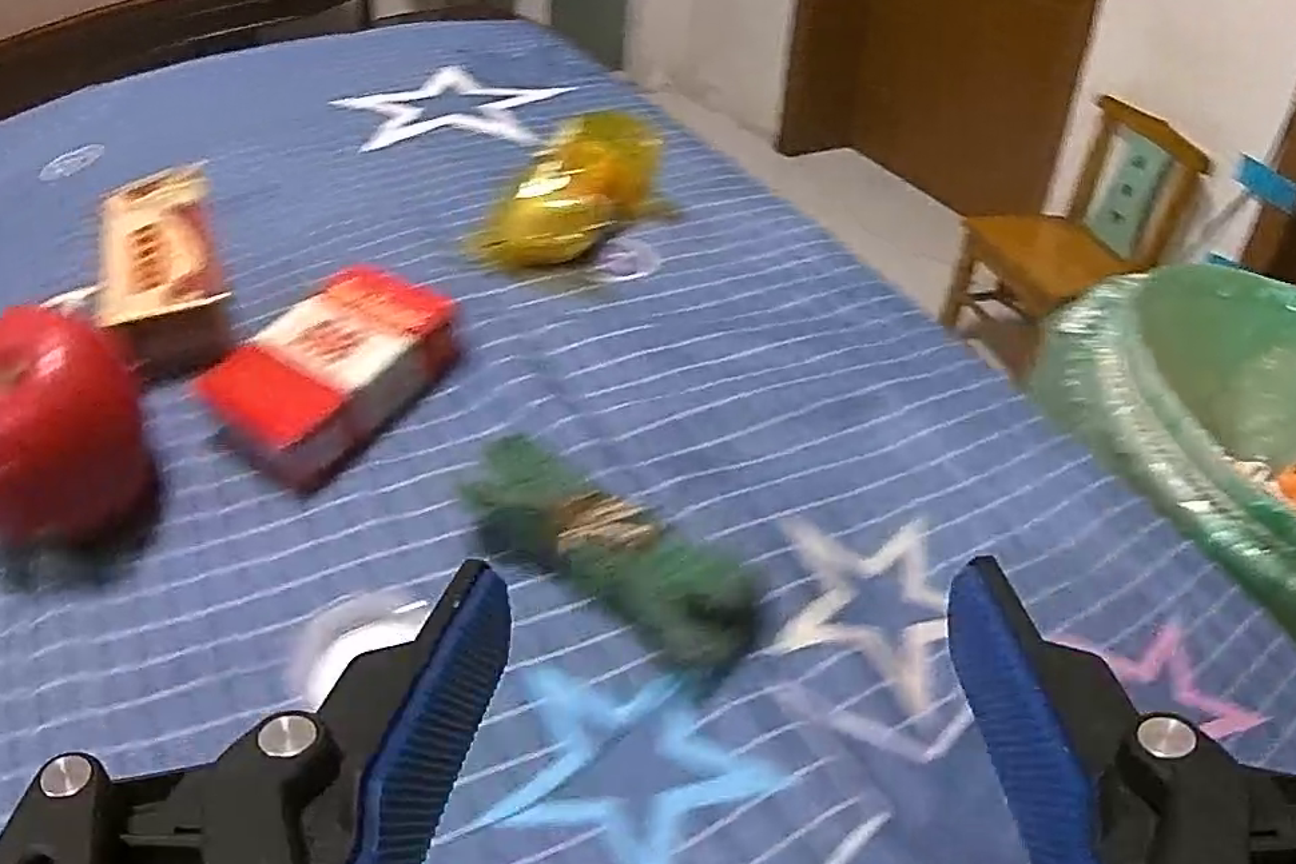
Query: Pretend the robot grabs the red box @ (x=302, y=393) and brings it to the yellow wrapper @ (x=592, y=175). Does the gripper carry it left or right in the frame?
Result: Right.
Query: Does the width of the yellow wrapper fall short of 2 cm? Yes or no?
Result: No.
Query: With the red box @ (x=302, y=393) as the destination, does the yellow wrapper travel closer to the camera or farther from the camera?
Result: Closer.
